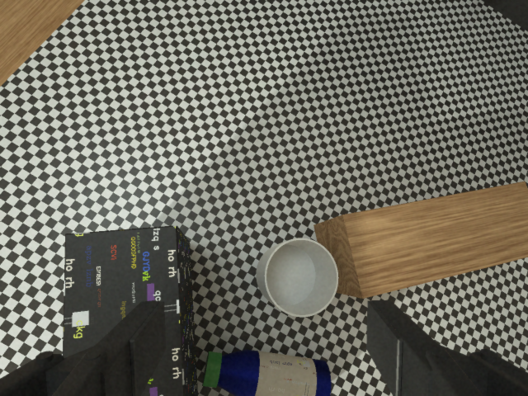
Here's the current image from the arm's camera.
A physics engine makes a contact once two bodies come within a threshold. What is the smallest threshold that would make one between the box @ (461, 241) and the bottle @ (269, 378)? about 7.0 cm
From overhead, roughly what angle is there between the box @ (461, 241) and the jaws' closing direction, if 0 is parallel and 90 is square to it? about 11 deg
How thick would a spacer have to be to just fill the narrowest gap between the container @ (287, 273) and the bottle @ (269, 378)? about 4.4 cm
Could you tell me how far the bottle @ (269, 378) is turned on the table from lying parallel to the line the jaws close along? about 10 deg
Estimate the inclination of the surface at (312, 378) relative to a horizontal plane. about 26 deg
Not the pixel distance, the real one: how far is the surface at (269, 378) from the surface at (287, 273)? about 10.6 cm
